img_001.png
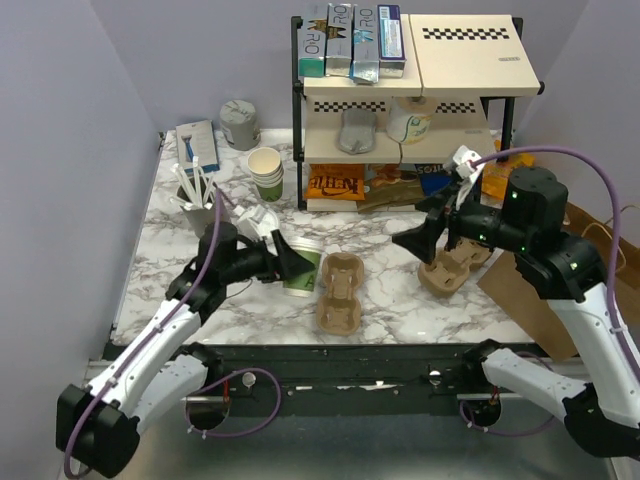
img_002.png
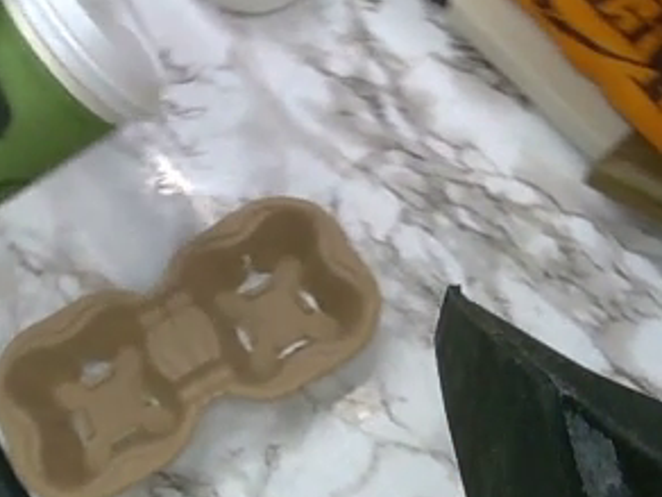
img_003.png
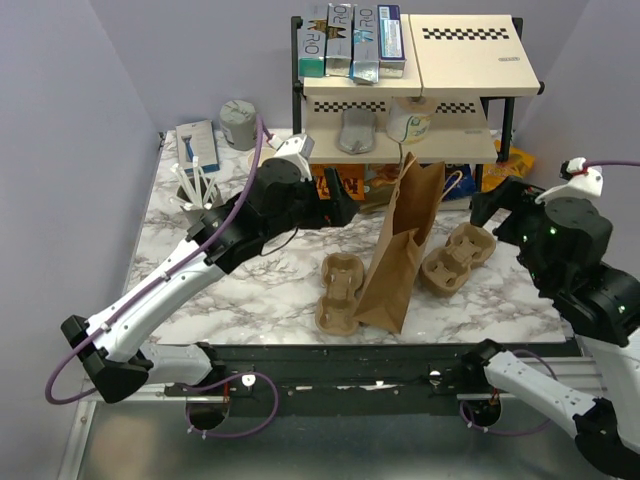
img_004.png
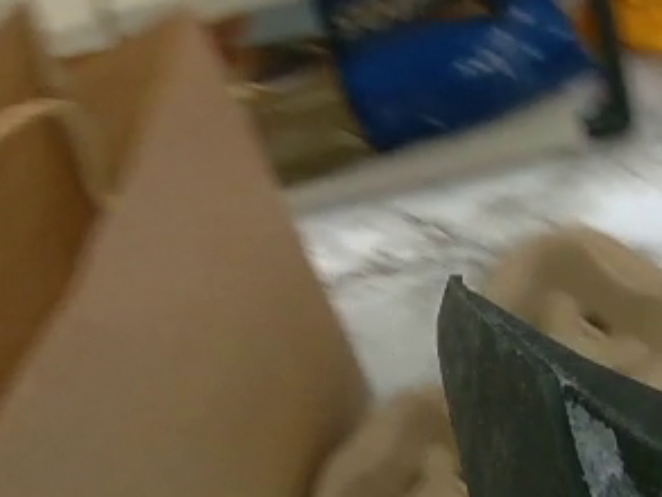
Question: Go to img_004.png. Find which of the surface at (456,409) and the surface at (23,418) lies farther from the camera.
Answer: surface at (23,418)

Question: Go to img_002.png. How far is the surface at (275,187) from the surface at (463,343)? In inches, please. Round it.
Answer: 17

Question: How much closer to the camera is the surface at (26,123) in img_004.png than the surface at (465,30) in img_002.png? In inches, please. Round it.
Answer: 11

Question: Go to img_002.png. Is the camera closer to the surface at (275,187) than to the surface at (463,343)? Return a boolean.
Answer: False

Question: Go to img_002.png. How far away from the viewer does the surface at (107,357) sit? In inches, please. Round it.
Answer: 20

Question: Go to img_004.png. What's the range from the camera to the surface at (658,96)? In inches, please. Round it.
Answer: 23

